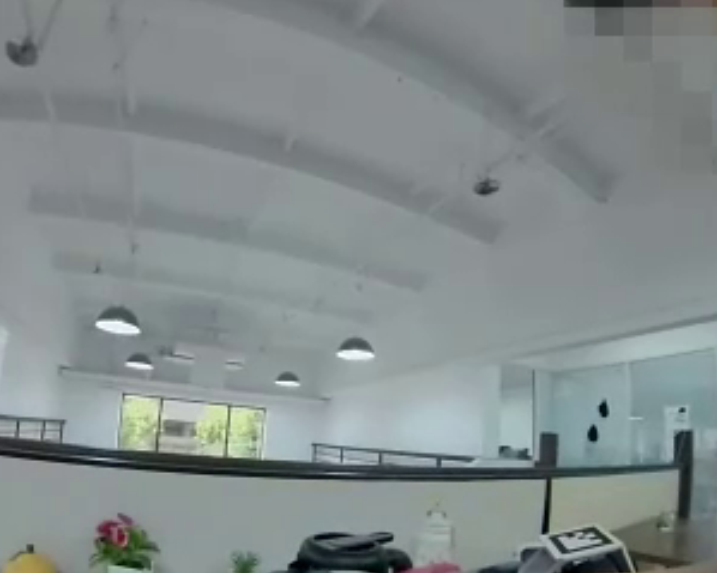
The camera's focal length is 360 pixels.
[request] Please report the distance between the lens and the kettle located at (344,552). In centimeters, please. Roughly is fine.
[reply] 28
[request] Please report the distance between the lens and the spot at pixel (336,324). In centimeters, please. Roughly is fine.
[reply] 662
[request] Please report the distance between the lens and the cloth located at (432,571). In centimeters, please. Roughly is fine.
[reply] 31
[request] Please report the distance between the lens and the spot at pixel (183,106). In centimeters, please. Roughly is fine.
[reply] 301
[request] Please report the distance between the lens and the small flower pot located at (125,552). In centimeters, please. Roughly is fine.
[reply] 41
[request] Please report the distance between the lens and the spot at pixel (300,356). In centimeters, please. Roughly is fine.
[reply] 662
